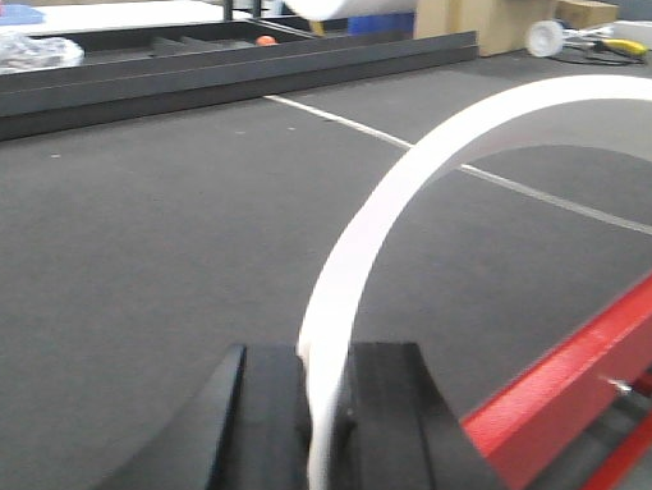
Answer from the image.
**Question:** Which is closer to where the photo was taken from, point (343,273) or point (83,85)?
**Answer:** point (343,273)

**Question:** Tell me the distance from the viewpoint to the curved strip at (391,201). Give it in cm. Just the number. If it isn't there, say 'null'.
**Answer:** 13.0

